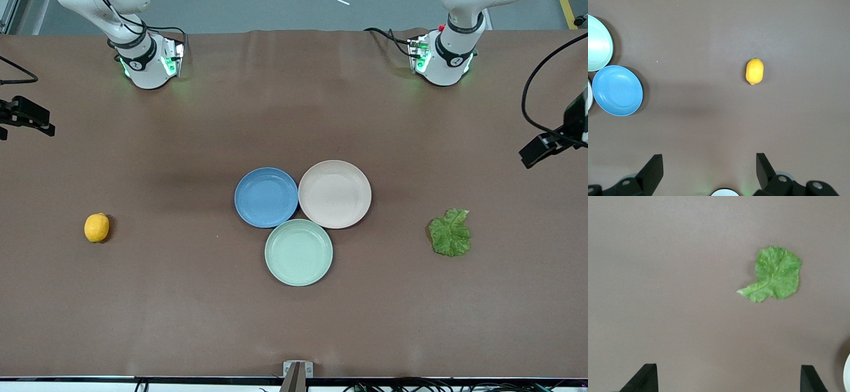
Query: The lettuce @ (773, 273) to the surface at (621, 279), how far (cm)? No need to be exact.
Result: 41 centimetres
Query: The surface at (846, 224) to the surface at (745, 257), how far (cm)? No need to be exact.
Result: 25 centimetres
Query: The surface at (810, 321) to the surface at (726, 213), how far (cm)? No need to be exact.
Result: 34 centimetres
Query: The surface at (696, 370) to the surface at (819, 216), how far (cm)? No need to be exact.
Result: 51 centimetres
